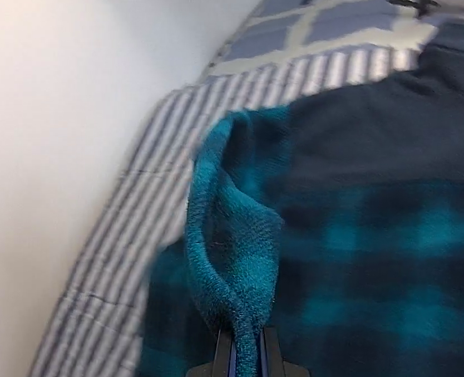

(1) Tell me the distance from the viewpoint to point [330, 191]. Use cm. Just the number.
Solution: 21.9
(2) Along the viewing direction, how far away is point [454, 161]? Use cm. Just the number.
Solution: 18.1
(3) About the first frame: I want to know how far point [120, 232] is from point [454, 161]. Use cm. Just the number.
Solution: 32.4
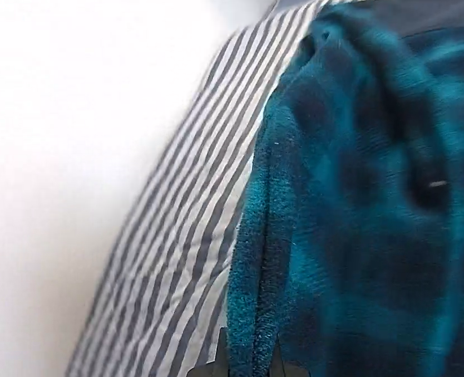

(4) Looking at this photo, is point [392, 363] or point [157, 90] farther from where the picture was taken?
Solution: point [157, 90]
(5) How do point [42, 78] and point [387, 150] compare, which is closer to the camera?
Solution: point [387, 150]
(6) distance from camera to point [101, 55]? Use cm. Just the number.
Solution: 49.3
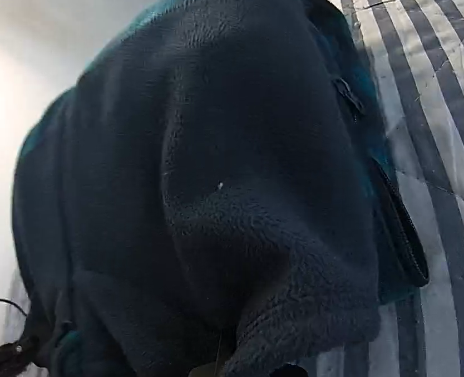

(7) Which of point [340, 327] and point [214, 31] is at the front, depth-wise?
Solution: point [340, 327]
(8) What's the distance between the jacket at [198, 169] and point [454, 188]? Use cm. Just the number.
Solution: 10.0
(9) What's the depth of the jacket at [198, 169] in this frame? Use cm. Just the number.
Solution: 9.6
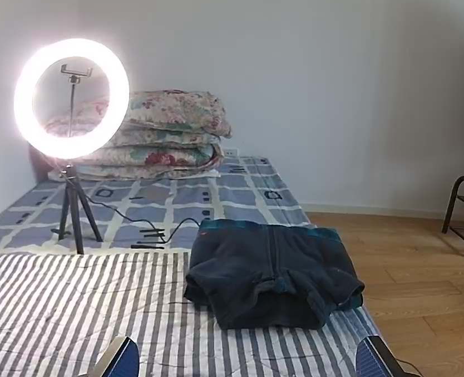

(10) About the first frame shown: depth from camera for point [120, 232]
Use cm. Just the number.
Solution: 35.8
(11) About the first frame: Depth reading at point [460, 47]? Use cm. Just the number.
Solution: 23.8
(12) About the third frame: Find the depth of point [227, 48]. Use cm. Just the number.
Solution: 10.0
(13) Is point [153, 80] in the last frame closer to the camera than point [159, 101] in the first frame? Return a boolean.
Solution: false
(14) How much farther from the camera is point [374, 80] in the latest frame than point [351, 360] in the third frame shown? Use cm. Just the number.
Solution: 166.6
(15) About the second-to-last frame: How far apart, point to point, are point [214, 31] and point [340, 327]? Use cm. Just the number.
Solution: 9.7
